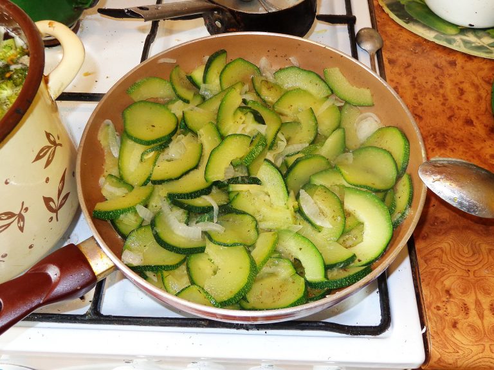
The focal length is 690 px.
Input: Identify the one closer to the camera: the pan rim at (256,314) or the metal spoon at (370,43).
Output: The pan rim.
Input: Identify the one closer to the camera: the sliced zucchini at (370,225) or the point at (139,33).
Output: The sliced zucchini at (370,225).
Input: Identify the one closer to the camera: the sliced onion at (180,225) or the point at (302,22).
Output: The sliced onion at (180,225).
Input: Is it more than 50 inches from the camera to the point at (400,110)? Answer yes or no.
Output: No.
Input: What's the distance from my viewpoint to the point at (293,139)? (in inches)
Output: About 24.8 inches.
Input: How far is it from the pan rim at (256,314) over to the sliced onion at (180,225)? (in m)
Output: About 0.105 meters.
